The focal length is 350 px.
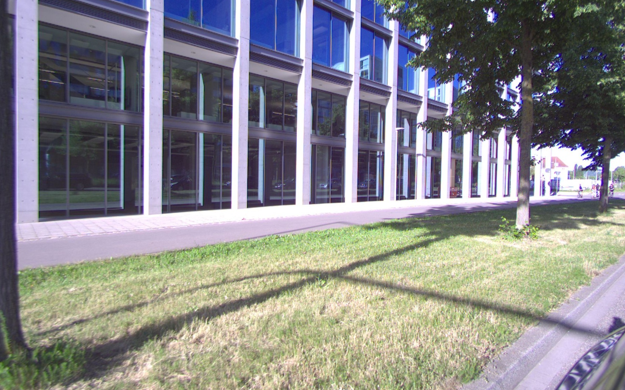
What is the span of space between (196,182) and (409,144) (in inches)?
647

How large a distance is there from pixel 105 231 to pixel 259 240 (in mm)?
4462

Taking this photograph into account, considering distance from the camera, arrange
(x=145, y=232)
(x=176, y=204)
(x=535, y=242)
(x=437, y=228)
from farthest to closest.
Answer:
(x=176, y=204) → (x=437, y=228) → (x=145, y=232) → (x=535, y=242)

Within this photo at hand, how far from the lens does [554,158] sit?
150ft

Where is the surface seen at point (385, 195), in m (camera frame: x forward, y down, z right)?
(23.32, 0.03, 4.78)

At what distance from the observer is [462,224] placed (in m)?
11.2

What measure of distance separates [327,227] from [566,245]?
19.1 ft

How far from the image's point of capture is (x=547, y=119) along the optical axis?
1561 cm

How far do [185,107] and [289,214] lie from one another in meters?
16.0

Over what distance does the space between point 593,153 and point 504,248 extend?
21.1 metres

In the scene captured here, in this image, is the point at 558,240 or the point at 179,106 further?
the point at 179,106

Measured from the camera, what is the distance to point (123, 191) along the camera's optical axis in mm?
15608

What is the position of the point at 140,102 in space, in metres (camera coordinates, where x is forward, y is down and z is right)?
(14.41, -3.69, -7.13)

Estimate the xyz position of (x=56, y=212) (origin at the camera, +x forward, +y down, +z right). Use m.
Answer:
(13.90, 0.67, -10.20)

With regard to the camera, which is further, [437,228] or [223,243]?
[437,228]

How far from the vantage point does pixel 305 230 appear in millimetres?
10427

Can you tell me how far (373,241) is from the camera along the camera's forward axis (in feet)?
26.3

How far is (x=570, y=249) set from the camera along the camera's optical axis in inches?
279

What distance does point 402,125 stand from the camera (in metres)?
27.0

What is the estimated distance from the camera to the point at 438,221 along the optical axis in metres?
11.7

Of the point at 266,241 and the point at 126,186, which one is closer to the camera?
the point at 266,241

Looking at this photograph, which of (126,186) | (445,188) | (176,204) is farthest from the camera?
(445,188)

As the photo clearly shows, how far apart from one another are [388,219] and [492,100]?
4898 mm
